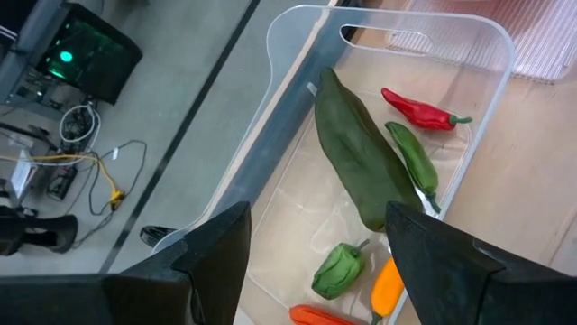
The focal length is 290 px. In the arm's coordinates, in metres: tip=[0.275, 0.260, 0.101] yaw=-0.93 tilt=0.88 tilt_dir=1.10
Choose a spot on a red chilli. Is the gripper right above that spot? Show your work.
Red chilli: pixel (422, 112)
Going straight down, the gripper lands at: (382, 249)
Offset right in the picture ≈ 0.041 m
Offset up in the picture ≈ 0.085 m
Picture right, in the arm's axes = (cos(yaw), sin(yaw)) = (cos(-0.93), sin(-0.93)) = (0.598, -0.802)
Picture up, in the arm's axes = (-sin(yaw), cos(yaw)) = (0.802, 0.598)
Move = offset right × picture right + offset up × picture up = 0.041 × (0.598, -0.802) + 0.085 × (0.802, 0.598) = (0.093, 0.018) m
Target = tip + move = (0.275, 0.260) + (0.093, 0.018) = (0.368, 0.278) m
Distance to move = √(0.093² + 0.018²) = 0.095 m
Lined up (within 0.02 m)? 0.095 ≥ 0.02, so no
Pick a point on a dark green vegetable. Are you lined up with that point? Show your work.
Dark green vegetable: pixel (355, 162)
Going straight down, the gripper lands at: (382, 249)
Offset right in the picture ≈ -0.002 m
Offset up in the picture ≈ 0.049 m
Picture right, in the arm's axes = (cos(yaw), sin(yaw)) = (cos(-0.93), sin(-0.93)) = (0.598, -0.802)
Picture up, in the arm's axes = (-sin(yaw), cos(yaw)) = (0.802, 0.598)
Move = offset right × picture right + offset up × picture up = -0.002 × (0.598, -0.802) + 0.049 × (0.802, 0.598) = (0.038, 0.031) m
Target = tip + move = (0.275, 0.260) + (0.038, 0.031) = (0.313, 0.291) m
Distance to move = √(0.038² + 0.031²) = 0.049 m
Lined up (within 0.02 m)? 0.049 ≥ 0.02, so no
